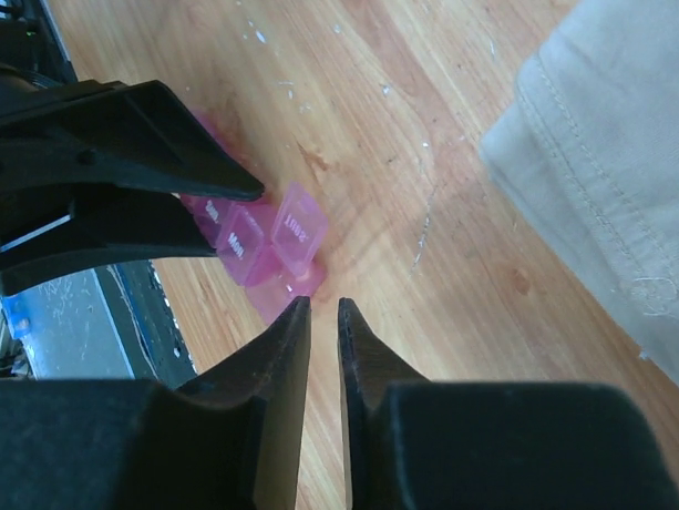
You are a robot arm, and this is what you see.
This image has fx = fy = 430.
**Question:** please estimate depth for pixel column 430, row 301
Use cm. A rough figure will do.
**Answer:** 18 centimeters.

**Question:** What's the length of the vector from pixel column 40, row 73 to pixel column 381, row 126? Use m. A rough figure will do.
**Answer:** 0.41 meters.

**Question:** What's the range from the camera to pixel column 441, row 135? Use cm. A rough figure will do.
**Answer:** 16 centimeters.

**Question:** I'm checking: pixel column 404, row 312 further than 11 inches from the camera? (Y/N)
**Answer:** N.

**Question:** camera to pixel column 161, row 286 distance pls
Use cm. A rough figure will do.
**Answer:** 35 centimeters.

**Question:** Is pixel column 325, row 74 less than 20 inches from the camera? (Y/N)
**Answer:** Y.

